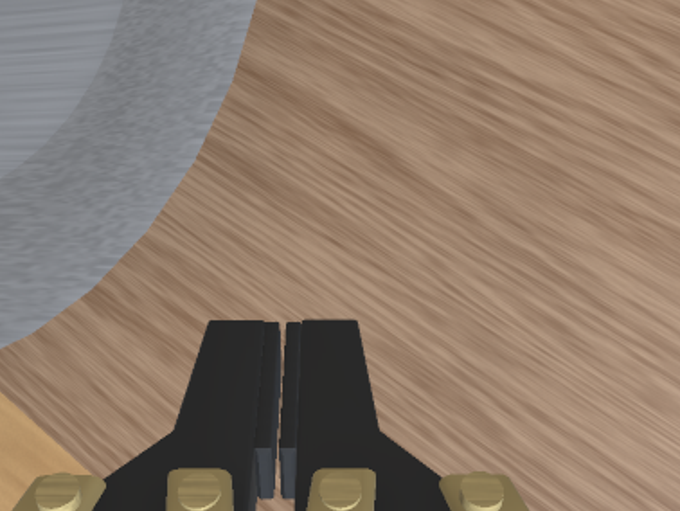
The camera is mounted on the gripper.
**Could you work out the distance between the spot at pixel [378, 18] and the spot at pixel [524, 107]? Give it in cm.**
4.5 cm.

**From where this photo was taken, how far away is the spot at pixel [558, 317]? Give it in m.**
0.192 m.

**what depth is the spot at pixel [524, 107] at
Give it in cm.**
19.6 cm.

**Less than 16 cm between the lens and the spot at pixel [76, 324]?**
No.

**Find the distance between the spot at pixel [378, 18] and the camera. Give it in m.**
0.210 m.

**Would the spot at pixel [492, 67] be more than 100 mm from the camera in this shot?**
Yes.

